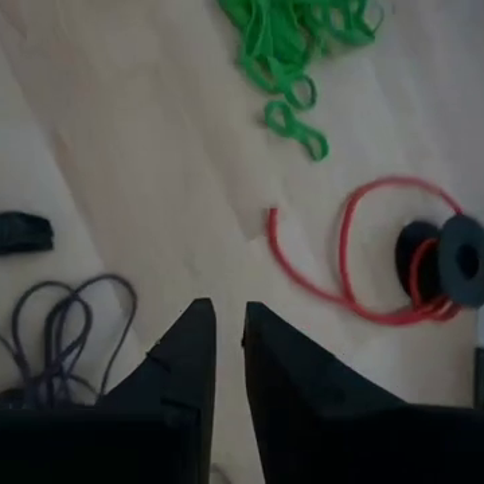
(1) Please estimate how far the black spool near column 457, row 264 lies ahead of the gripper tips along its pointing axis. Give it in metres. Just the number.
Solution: 0.178
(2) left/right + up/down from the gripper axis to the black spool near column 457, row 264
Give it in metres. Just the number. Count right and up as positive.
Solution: [0.176, -0.062]
